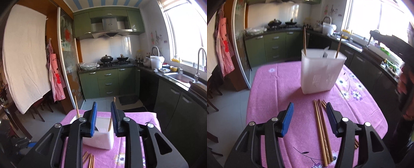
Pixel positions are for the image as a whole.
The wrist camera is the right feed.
Checking the white utensil holder at (321, 72) against the pink tablecloth at (279, 82), the one with less depth is the white utensil holder.
Between point (309, 78) and point (375, 67), the lens is nearest to point (309, 78).
Along the camera's viewing axis, the fork at (325, 55) is 9.6 inches out.
Between point (275, 112) and point (323, 107), the nearer to the camera turns out to be point (275, 112).
Of point (314, 112) and point (262, 39), the one in front from the camera's view is point (314, 112).
Point (327, 61) sits 8.6 inches from the camera.
The segment joining the fork at (325, 55) and the white utensil holder at (321, 72) has a length of 2.4 inches.
